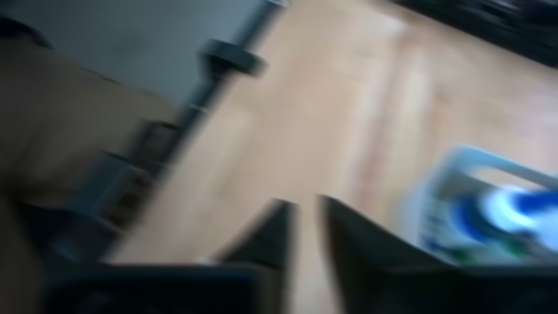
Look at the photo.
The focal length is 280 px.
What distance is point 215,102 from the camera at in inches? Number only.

11.5

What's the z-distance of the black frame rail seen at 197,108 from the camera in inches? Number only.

11.3

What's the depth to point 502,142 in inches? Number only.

13.1

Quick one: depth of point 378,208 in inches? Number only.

10.5

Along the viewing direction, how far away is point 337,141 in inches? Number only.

11.6

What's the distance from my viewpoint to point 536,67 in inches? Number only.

16.0

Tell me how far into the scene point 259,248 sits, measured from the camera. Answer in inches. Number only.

2.5

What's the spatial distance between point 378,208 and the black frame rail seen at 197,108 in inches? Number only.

8.1

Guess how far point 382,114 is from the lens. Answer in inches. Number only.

12.6

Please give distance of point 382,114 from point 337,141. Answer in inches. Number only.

2.8

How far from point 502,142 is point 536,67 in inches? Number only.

6.9

